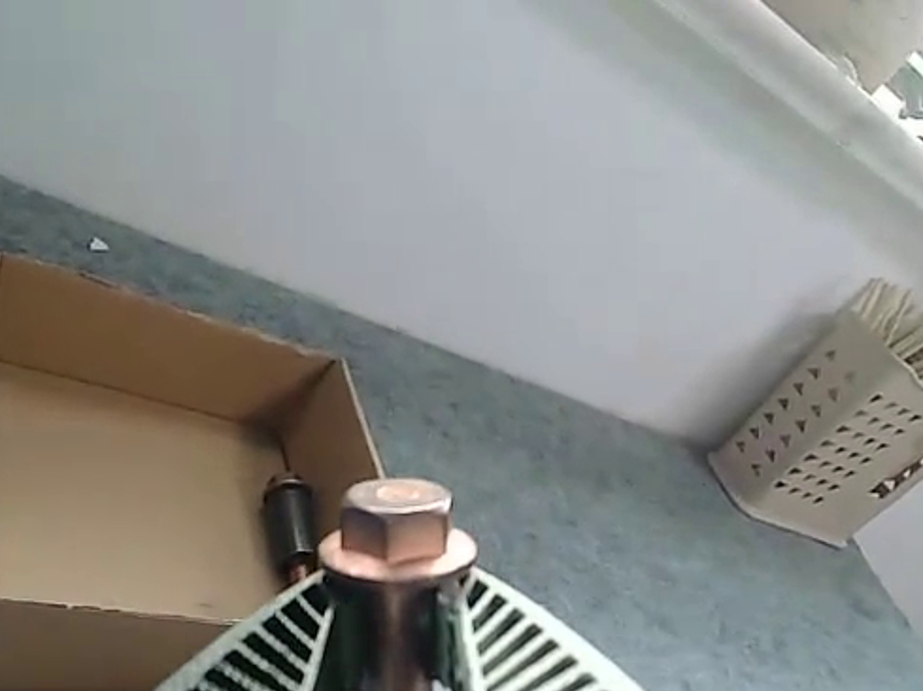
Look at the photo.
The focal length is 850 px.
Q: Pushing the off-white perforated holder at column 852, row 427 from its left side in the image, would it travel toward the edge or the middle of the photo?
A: the edge
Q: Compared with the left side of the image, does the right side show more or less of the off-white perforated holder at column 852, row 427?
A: more
